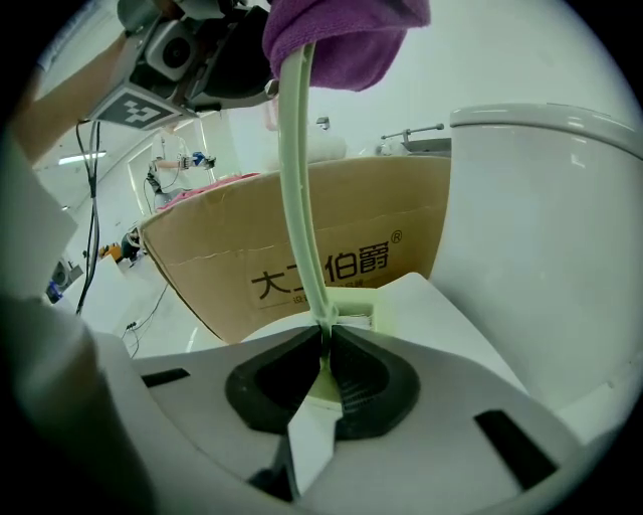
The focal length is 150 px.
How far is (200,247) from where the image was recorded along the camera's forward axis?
25.9 cm

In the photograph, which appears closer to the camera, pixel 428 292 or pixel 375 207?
pixel 428 292

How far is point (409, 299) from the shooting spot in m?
0.233

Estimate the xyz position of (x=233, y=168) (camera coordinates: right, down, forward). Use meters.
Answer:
(-2.114, -1.993, 2.979)

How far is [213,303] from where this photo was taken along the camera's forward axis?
0.328m

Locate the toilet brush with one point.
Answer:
[302,201]

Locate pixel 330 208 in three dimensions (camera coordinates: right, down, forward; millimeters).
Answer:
(13, -89, 293)

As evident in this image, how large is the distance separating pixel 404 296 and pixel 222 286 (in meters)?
0.384

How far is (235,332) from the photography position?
0.392 m

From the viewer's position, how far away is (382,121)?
557mm

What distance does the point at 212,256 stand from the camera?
27.4 cm

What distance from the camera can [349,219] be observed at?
314 millimetres

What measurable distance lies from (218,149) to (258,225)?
4114mm

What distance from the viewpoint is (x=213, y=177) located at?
2.964 metres

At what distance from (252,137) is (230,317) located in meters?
3.880

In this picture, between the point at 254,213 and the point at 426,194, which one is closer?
the point at 254,213

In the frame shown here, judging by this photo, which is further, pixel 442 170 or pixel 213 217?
pixel 442 170

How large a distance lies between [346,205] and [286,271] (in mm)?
190
